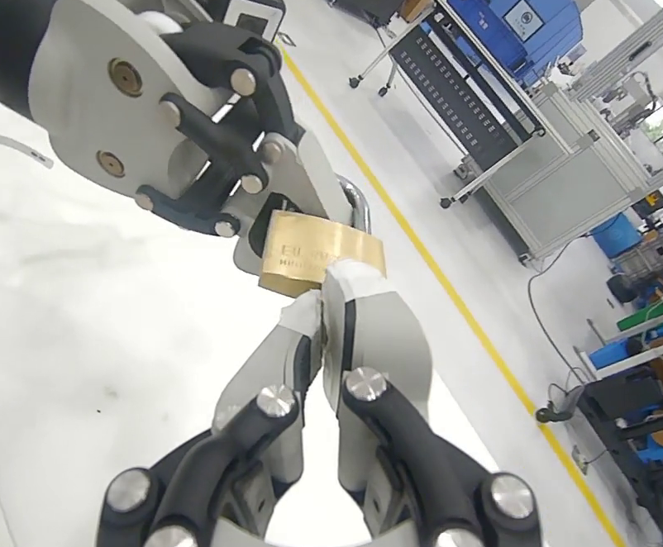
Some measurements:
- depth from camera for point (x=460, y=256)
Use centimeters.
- Approx. 248.7 cm.
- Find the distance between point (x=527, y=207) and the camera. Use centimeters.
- Approx. 306.6 cm.
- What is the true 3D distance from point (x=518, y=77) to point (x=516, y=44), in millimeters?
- Approx. 225 mm.
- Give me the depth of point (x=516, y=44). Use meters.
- Approx. 2.407 m.
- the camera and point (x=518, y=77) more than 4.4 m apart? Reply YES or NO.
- NO.
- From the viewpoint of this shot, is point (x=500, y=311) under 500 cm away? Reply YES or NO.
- YES.
